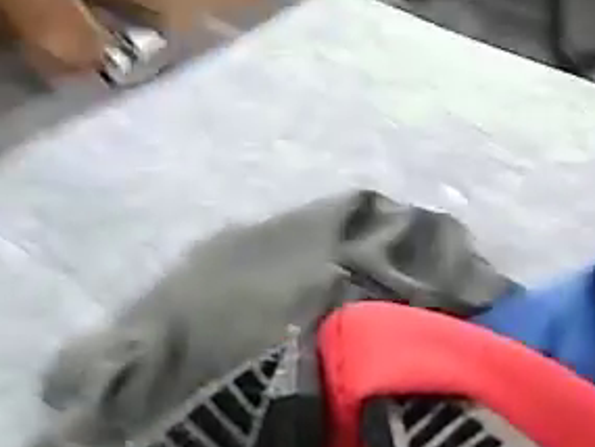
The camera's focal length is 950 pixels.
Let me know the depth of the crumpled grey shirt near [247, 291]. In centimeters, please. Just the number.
37.7
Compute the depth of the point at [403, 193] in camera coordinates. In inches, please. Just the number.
18.9
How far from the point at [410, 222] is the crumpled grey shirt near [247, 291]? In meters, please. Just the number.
0.084
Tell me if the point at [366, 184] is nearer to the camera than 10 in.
No
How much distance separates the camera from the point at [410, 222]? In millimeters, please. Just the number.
416
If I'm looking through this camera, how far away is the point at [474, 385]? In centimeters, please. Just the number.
12.1
